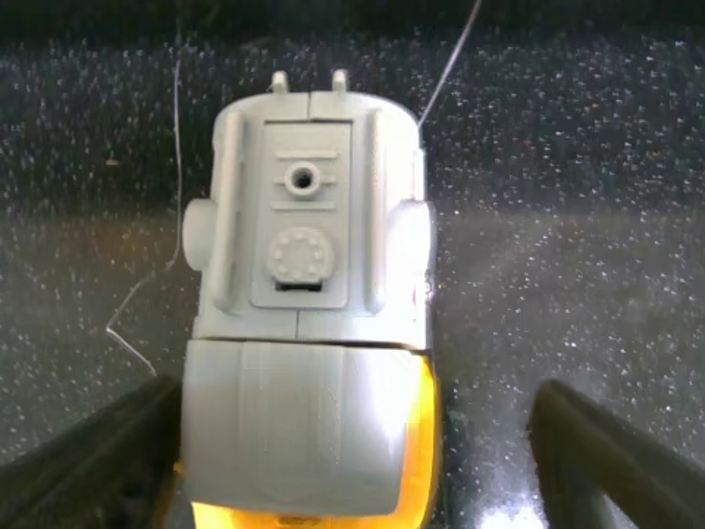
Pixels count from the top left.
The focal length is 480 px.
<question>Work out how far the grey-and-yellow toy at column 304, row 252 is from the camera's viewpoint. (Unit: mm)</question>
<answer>84 millimetres</answer>
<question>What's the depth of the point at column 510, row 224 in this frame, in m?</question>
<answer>0.159 metres</answer>
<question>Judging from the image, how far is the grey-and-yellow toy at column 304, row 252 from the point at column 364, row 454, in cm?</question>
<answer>3.6 centimetres</answer>
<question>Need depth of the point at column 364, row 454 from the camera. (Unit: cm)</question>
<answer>7.9 centimetres</answer>
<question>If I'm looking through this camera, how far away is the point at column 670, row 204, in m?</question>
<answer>0.162 metres</answer>
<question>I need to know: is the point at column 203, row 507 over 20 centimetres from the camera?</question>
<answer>nope</answer>
